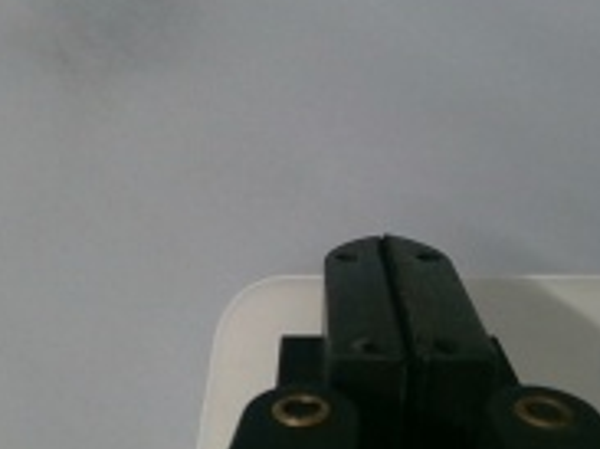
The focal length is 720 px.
**Question:** Need to know if pixel (x=50, y=434) is further from the camera than pixel (x=444, y=385).
**Answer:** yes

**Question:** Need to know if pixel (x=185, y=427) is further from the camera than pixel (x=122, y=99).
**Answer:** no

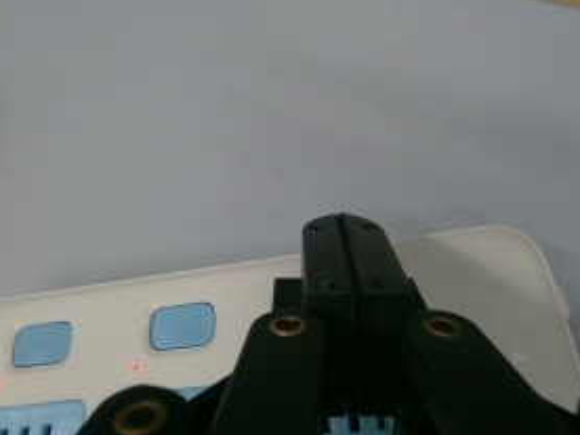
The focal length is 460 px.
**Question:** Need to know if pixel (x=221, y=291) is further from the camera than pixel (x=291, y=415).
**Answer:** yes

**Question:** Need to know if pixel (x=385, y=320) is further from the camera than pixel (x=436, y=135).
**Answer:** no

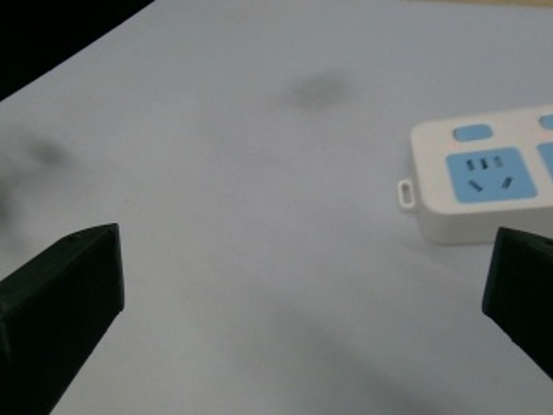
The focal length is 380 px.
**Question:** Need to know if pixel (x=209, y=319) is further from the camera than pixel (x=550, y=30).
**Answer:** no

**Question:** Need to know if pixel (x=204, y=182) is further from the camera than pixel (x=61, y=249).
**Answer:** yes

